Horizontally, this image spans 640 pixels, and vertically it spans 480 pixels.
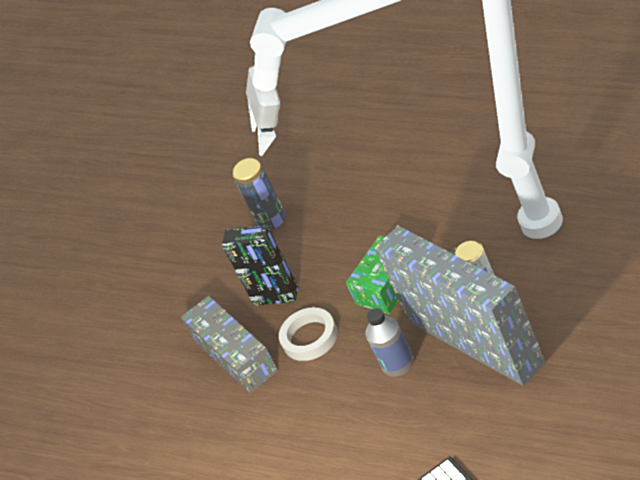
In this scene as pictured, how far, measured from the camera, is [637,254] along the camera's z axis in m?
4.02

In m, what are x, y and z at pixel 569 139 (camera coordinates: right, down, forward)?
(0.473, -0.191, 4.267)

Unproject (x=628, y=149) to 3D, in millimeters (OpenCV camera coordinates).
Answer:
(576, -169, 4199)

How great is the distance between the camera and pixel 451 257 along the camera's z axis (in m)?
3.87

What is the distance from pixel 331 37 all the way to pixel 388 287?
794 mm

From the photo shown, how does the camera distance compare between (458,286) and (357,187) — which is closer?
(458,286)

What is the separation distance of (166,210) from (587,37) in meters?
0.90

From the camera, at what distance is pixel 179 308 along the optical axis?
4304 mm

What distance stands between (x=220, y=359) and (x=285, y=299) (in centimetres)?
18.5

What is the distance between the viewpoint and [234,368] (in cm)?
405.7

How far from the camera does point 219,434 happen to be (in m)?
4.05

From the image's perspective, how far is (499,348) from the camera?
12.650 ft

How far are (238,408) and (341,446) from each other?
23.9 cm

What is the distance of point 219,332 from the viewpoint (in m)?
4.12

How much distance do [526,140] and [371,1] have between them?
1.325 feet

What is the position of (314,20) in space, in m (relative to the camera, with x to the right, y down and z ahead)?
(-0.009, -0.377, 3.869)

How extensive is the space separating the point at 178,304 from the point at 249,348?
288mm

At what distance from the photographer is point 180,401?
13.584ft

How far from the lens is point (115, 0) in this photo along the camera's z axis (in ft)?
16.48

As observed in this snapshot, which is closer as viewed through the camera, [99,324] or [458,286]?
[458,286]

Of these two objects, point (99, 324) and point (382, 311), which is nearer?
point (382, 311)
